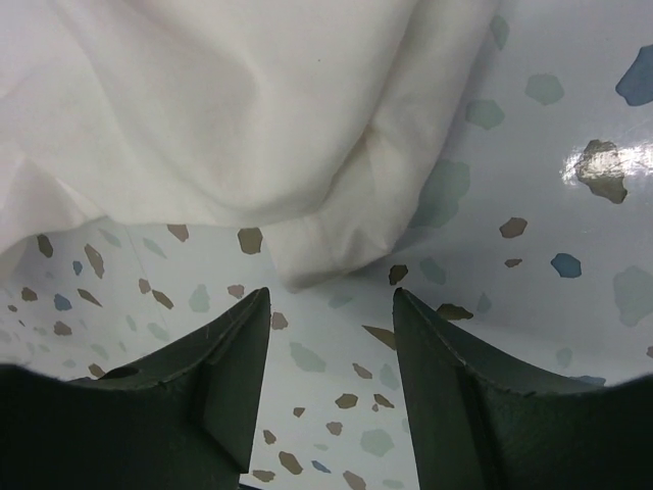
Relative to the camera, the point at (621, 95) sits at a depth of 10.3 centimeters.
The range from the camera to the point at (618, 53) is 9.9 centimeters.
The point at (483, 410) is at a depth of 6.0 centimeters.
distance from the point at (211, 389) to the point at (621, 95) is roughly 12.1 centimeters
